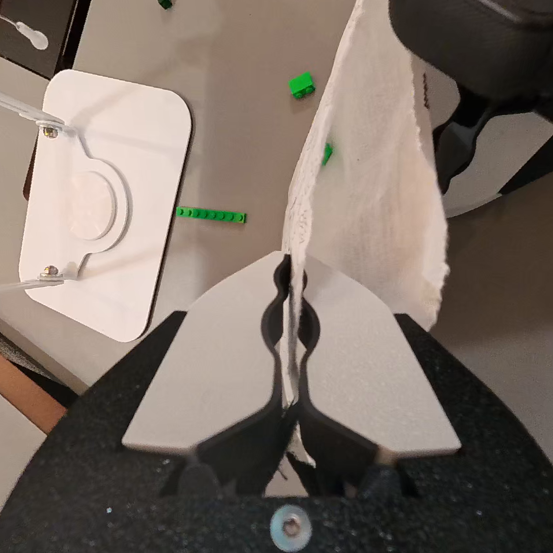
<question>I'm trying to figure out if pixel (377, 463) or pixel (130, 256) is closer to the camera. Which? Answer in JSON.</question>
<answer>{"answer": "pixel (377, 463)"}</answer>
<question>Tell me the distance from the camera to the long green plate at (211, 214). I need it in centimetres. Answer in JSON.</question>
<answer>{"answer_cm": 29.3}</answer>
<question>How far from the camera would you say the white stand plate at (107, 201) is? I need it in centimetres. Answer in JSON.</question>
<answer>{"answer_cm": 32.3}</answer>
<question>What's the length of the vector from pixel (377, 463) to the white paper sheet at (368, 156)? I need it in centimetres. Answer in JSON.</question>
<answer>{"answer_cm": 8.1}</answer>
